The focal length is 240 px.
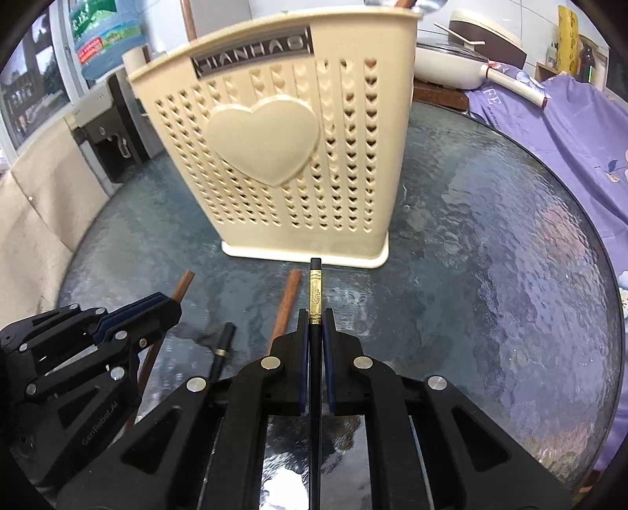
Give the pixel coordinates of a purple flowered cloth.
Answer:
(581,130)

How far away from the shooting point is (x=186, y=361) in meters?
0.142

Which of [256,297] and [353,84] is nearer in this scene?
[353,84]

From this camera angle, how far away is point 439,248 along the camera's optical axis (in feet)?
0.575

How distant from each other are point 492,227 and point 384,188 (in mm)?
148

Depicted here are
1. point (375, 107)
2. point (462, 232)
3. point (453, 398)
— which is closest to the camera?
point (453, 398)

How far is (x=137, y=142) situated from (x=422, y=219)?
0.833 metres

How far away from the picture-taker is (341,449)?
101 millimetres

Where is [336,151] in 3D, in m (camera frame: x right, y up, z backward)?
(0.011, 0.046, -0.103)

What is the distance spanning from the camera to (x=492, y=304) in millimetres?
139

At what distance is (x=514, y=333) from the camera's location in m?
0.122

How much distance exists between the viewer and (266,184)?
0.127 m

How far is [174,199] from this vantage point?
26.7cm

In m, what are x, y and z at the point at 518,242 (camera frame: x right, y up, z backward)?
(0.193, 0.010, -0.167)

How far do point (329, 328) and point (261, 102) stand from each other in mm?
102

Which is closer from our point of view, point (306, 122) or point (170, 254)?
point (306, 122)

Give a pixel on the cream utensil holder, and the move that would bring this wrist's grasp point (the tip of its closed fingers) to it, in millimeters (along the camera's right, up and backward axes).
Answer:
(275, 157), offset (-20, 83, 19)

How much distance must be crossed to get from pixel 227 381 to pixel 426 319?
12.6cm

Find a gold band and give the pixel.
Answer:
(315, 292)

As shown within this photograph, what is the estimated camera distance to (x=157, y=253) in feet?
0.692
